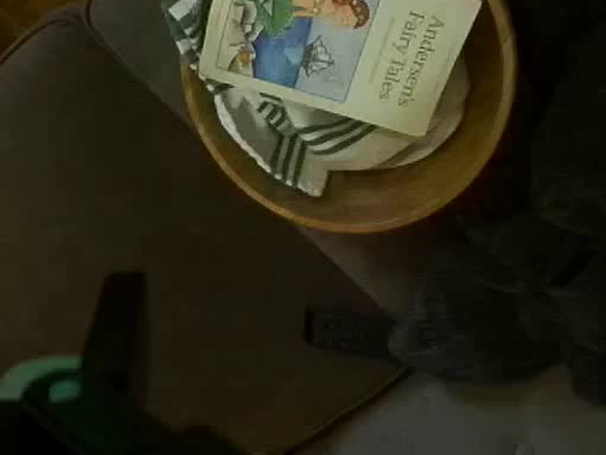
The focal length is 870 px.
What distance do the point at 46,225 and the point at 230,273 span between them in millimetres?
208

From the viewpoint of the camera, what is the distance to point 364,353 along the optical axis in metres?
0.936

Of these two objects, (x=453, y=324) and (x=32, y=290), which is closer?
(x=453, y=324)

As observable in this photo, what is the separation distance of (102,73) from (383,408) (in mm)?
489

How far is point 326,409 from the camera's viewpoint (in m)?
0.994

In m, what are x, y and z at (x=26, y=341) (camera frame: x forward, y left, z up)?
(0.999, 0.324, -0.134)

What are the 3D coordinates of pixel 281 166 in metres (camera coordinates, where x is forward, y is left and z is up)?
(0.653, 0.017, 0.046)

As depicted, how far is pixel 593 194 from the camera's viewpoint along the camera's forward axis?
2.108ft

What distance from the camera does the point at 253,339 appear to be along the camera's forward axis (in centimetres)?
95.6

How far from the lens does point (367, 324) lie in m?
0.924

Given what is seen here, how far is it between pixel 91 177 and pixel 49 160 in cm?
4.8

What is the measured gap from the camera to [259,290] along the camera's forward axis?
927 millimetres

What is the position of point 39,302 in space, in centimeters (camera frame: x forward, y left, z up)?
(97.1, 30.0, -8.5)

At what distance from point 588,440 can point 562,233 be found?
0.726ft

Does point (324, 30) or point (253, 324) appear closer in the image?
point (324, 30)

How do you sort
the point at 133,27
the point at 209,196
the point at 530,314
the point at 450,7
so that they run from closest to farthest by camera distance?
the point at 450,7 < the point at 133,27 < the point at 530,314 < the point at 209,196

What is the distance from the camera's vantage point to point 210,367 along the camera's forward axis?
3.215ft

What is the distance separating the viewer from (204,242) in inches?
35.86

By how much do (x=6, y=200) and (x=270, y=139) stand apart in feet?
1.324

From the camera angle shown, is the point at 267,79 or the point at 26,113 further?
the point at 26,113

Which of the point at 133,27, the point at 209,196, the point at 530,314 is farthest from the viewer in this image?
the point at 209,196

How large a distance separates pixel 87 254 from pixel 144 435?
33.94 inches

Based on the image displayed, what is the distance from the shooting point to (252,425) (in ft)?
3.334
